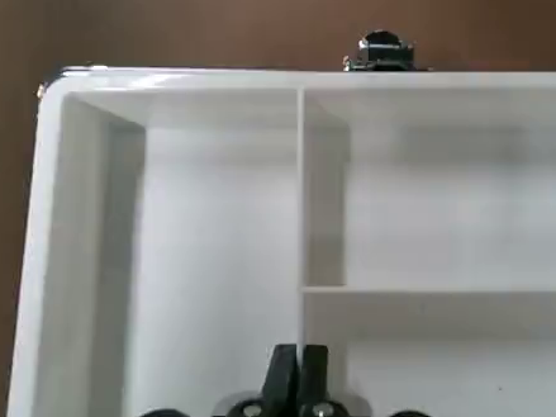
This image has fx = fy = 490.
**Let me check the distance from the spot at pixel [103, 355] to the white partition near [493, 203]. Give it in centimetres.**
16.4 cm

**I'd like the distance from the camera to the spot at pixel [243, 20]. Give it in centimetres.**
29.8 cm

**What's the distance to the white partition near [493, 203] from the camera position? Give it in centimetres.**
18.3 cm

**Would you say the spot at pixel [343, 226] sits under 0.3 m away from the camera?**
Yep

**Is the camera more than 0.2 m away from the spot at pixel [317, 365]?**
Nope

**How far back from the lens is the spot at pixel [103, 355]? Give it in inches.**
7.9 in

